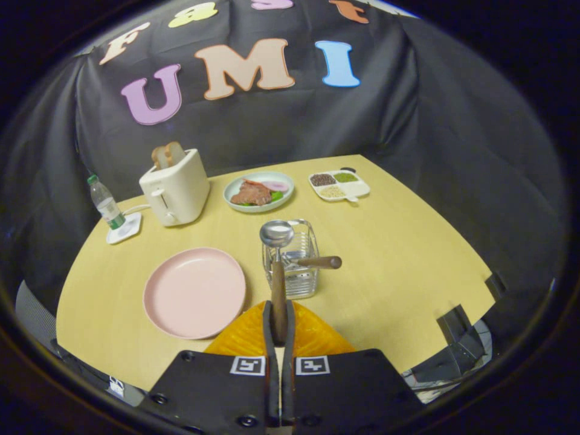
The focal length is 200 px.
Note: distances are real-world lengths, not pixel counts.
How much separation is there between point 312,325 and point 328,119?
857mm

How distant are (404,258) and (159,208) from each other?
1.927 feet

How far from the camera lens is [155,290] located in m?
0.295

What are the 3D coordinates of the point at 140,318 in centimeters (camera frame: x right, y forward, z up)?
(-28.9, 25.0, -22.2)

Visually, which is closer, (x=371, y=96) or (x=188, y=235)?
(x=188, y=235)

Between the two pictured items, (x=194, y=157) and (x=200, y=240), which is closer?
(x=200, y=240)

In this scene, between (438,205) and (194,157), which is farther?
(438,205)

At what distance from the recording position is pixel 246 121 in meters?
0.701

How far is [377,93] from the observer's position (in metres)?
0.625

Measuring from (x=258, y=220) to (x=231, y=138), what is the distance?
0.490 metres

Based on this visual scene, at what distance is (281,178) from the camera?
0.613 m

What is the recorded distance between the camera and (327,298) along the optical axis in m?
0.297

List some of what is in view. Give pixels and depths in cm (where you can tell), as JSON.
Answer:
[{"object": "plate", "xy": [194, 292], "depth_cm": 31.0}, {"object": "white coaster", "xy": [124, 228], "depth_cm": 47.1}, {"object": "water bottle", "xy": [105, 202]}, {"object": "cream toaster", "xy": [176, 187], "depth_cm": 41.4}, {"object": "divided tray", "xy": [339, 184], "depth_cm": 56.0}, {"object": "wire cutlery holder", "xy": [296, 260]}]

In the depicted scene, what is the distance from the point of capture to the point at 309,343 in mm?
84

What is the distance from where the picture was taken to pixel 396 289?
28.9 centimetres

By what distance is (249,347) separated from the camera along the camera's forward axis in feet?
0.257

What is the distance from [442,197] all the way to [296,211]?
75.8cm

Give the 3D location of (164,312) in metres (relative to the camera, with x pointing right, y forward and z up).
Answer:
(-0.228, 0.265, -0.196)
